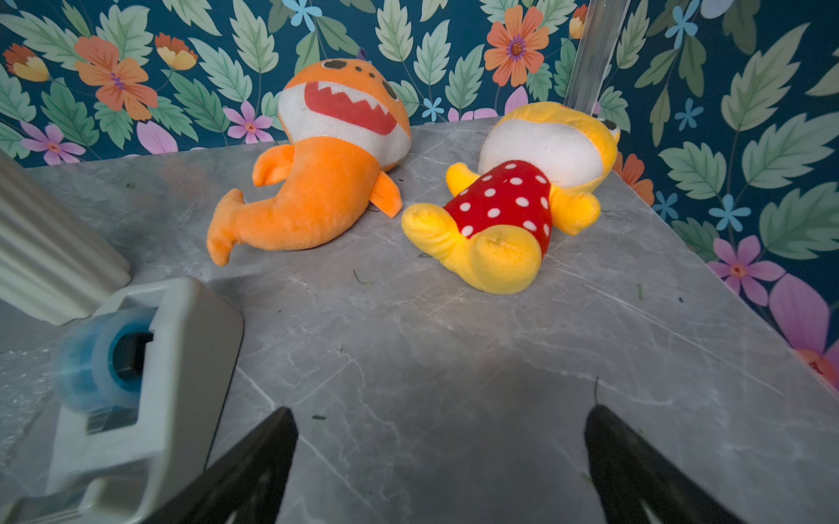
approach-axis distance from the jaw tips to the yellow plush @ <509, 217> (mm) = 116
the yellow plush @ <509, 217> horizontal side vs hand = right
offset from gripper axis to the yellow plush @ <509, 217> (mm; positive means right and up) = 48, 25
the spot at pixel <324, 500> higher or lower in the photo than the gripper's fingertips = lower
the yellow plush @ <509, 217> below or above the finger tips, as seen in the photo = above
